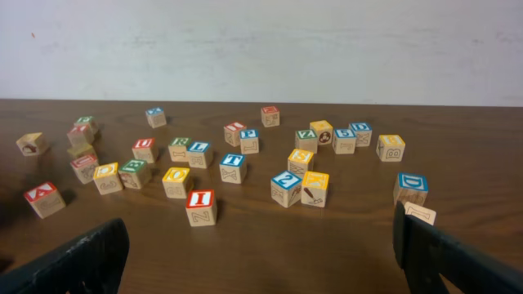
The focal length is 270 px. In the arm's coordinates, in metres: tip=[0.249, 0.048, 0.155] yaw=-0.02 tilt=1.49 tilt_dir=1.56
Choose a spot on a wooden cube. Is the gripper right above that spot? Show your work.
Wooden cube: at (44, 197)
Going straight down, the gripper lands: below the image
Gap right in the image ≈ -0.281 m
Gap up in the image ≈ 0.185 m
Image right, in the arm's axes = (cos(yaw), sin(yaw)) = (cos(-0.02), sin(-0.02)) = (1.000, -0.020)
Image up, in the arm's axes = (-sin(yaw), cos(yaw)) = (0.020, 1.000)
Move = gap right · image right + gap up · image up = -0.281 · (1.000, -0.020) + 0.185 · (0.020, 1.000) = (-0.277, 0.191) m
Goal = tip + move = (0.249, 0.048) + (-0.277, 0.191) = (-0.028, 0.239) m
Distance to move = √((-0.277)² + 0.191²) = 0.336 m
Lined up (within 0.02 m)? 0.336 ≥ 0.02, so no
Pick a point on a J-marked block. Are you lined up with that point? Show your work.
J-marked block: at (411, 188)
Going straight down, the gripper lands: below the image
Gap right in the image ≈ 0.166 m
Gap up in the image ≈ 0.181 m
Image right, in the arm's axes = (cos(yaw), sin(yaw)) = (cos(-0.02), sin(-0.02)) = (1.000, -0.020)
Image up, in the arm's axes = (-sin(yaw), cos(yaw)) = (0.020, 1.000)
Move = gap right · image right + gap up · image up = 0.166 · (1.000, -0.020) + 0.181 · (0.020, 1.000) = (0.170, 0.178) m
Goal = tip + move = (0.249, 0.048) + (0.170, 0.178) = (0.419, 0.226) m
Distance to move = √(0.170² + 0.178²) = 0.246 m
Lined up (within 0.02 m)? 0.246 ≥ 0.02, so no
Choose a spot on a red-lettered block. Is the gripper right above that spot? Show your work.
Red-lettered block: at (144, 147)
Going straight down, the gripper lands: below the image
Gap right in the image ≈ -0.193 m
Gap up in the image ≈ 0.293 m
Image right, in the arm's axes = (cos(yaw), sin(yaw)) = (cos(-0.02), sin(-0.02)) = (1.000, -0.020)
Image up, in the arm's axes = (-sin(yaw), cos(yaw)) = (0.020, 1.000)
Move = gap right · image right + gap up · image up = -0.193 · (1.000, -0.020) + 0.293 · (0.020, 1.000) = (-0.187, 0.297) m
Goal = tip + move = (0.249, 0.048) + (-0.187, 0.297) = (0.062, 0.345) m
Distance to move = √((-0.187)² + 0.297²) = 0.351 m
Lined up (within 0.02 m)? 0.351 ≥ 0.02, so no
